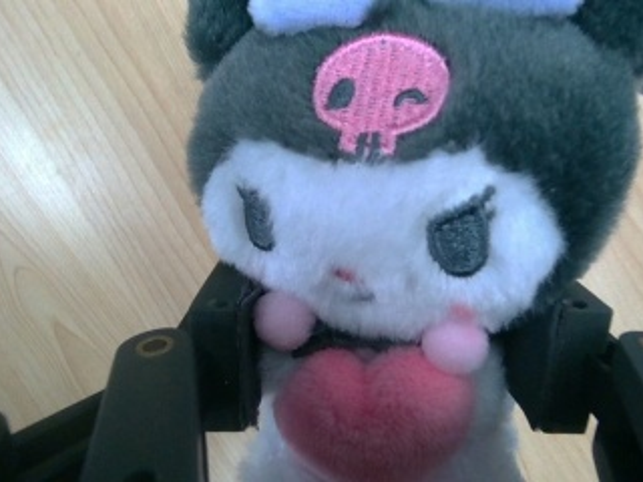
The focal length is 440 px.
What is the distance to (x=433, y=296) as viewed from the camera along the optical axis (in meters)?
0.07

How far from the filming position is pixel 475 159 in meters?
0.06

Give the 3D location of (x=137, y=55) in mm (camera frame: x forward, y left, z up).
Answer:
(270, 112, 113)

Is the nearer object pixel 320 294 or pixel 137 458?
pixel 137 458

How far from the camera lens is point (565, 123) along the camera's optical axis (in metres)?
0.06

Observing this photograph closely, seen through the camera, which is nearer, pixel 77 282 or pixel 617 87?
pixel 617 87

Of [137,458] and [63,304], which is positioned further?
[63,304]

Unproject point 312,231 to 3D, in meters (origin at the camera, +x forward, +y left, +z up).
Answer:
(0.069, 0.001, 0.001)

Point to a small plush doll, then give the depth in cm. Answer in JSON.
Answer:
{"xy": [386, 219], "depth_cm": 6.6}

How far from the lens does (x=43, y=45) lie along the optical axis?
0.27m

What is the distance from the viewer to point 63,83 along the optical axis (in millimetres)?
273

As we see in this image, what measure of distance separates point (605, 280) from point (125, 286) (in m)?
0.31

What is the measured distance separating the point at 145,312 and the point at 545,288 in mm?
267

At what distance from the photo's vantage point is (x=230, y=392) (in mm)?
77

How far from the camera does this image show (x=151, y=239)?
0.28 meters

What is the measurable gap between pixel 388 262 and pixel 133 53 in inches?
10.42

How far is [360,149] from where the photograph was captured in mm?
64

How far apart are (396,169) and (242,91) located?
0.03 metres
